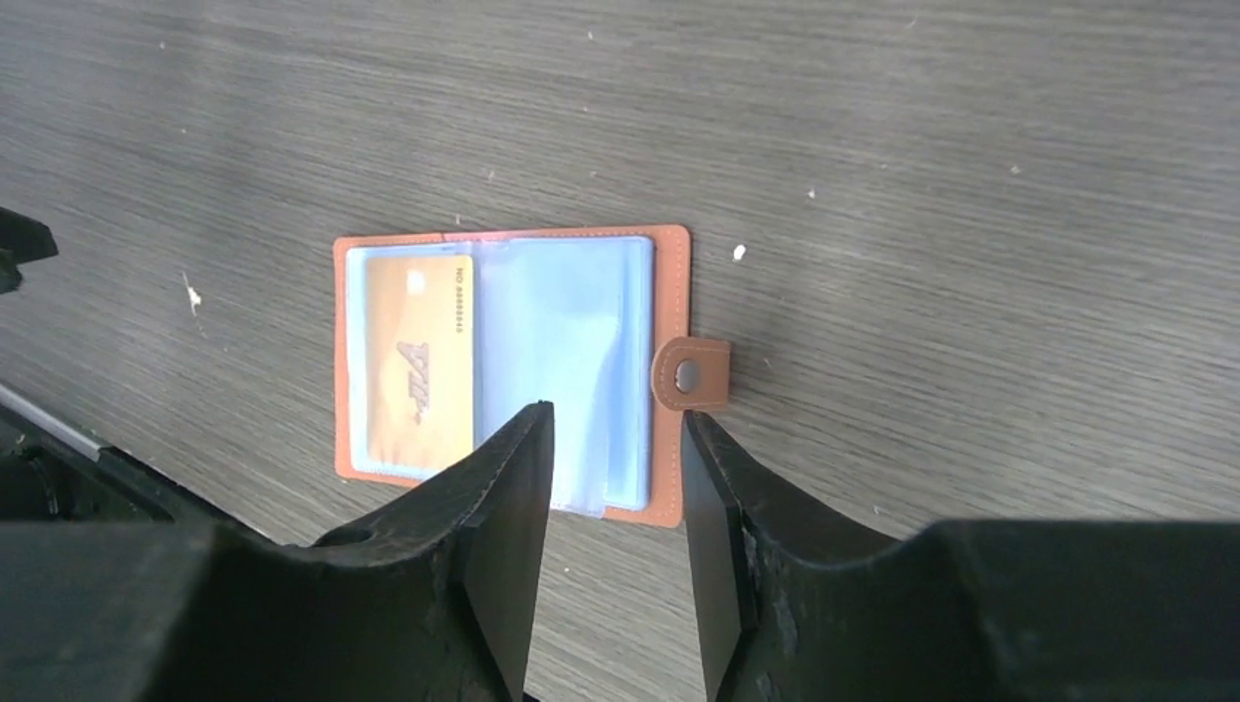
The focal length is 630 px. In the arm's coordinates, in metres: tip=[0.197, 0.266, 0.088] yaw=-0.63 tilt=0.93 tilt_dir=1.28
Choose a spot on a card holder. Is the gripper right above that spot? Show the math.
Card holder: at (579, 300)
Where the gripper would land: (674, 406)
Error right in the picture ≈ -0.043 m
Error up in the picture ≈ 0.034 m
Picture right, in the arm's axes = (cos(yaw), sin(yaw)) = (cos(-0.63), sin(-0.63)) = (0.808, -0.589)
Picture up, in the arm's axes = (-sin(yaw), cos(yaw)) = (0.589, 0.808)
Move = error right · picture right + error up · picture up = -0.043 · (0.808, -0.589) + 0.034 · (0.589, 0.808) = (-0.015, 0.053) m
Target = tip + move = (0.197, 0.266) + (-0.015, 0.053) = (0.182, 0.319) m
Length of the move = √((-0.015)² + 0.053²) = 0.055 m
Lined up (within 0.02 m)? 0.055 ≥ 0.02, so no
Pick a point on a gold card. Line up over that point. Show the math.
Gold card: at (420, 288)
Where the gripper would land: (674, 406)
Error right in the picture ≈ -0.115 m
Error up in the picture ≈ 0.040 m
Picture right, in the arm's axes = (cos(yaw), sin(yaw)) = (cos(-0.63), sin(-0.63)) = (0.808, -0.589)
Picture up, in the arm's axes = (-sin(yaw), cos(yaw)) = (0.589, 0.808)
Move = error right · picture right + error up · picture up = -0.115 · (0.808, -0.589) + 0.040 · (0.589, 0.808) = (-0.069, 0.100) m
Target = tip + move = (0.197, 0.266) + (-0.069, 0.100) = (0.128, 0.366) m
Length of the move = √((-0.069)² + 0.100²) = 0.121 m
Lined up to begin with (within 0.02 m)? 0.121 ≥ 0.02, so no
